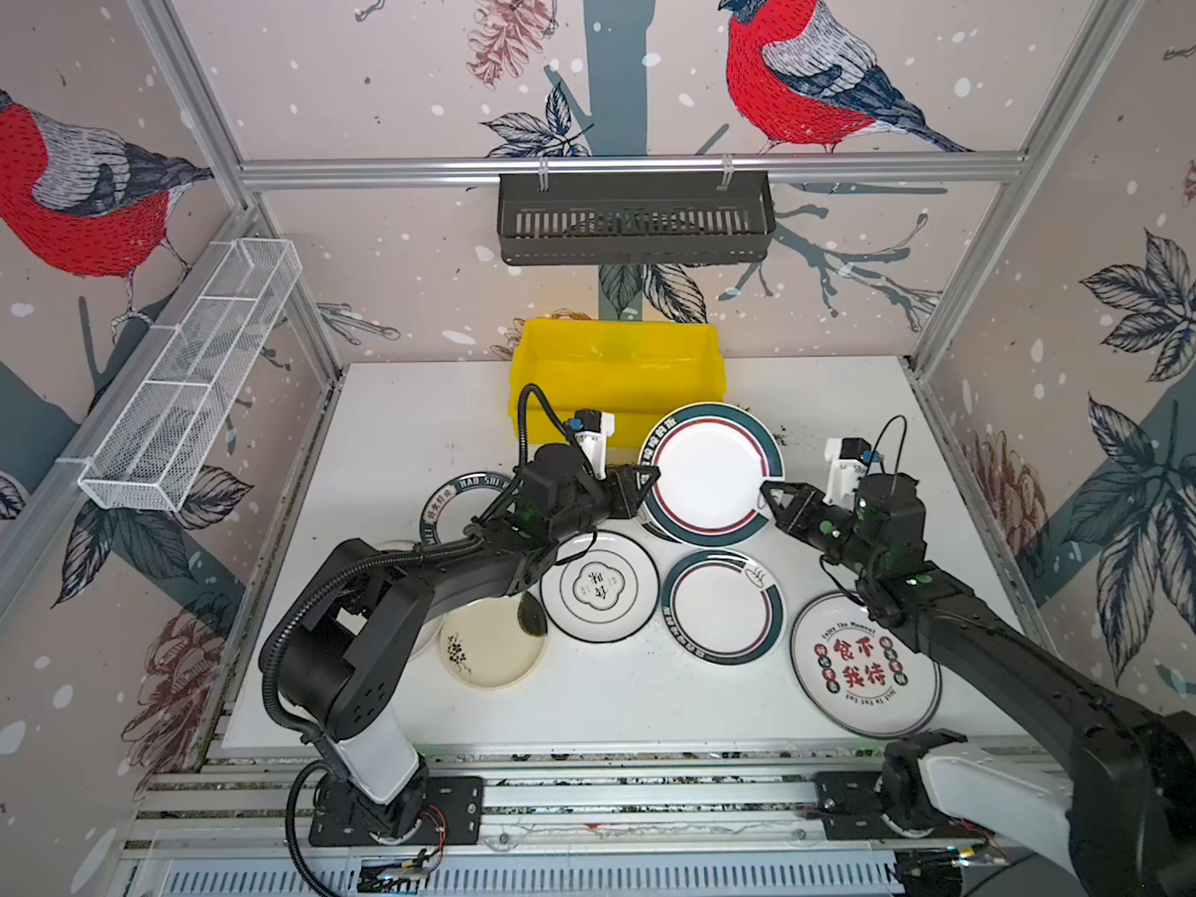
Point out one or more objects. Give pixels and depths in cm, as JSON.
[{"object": "base rail assembly", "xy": [559, 830], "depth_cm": 73.1}, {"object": "black hanging basket", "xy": [608, 219], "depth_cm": 109.7}, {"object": "aluminium cross bar", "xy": [922, 163], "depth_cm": 95.3}]
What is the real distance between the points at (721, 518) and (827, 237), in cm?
56.7
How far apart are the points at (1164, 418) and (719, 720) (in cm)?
64.8
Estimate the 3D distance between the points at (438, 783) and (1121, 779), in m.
0.68
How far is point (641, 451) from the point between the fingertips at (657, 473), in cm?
3.8
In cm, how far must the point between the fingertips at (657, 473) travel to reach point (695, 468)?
5.5
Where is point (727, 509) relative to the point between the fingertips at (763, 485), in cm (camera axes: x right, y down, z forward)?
-5.0, 3.3, -0.2
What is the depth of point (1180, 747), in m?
0.42
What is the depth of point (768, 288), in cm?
117.6
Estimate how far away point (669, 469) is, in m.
0.87
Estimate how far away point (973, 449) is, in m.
1.12
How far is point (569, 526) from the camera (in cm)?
75.5
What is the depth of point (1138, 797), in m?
0.41
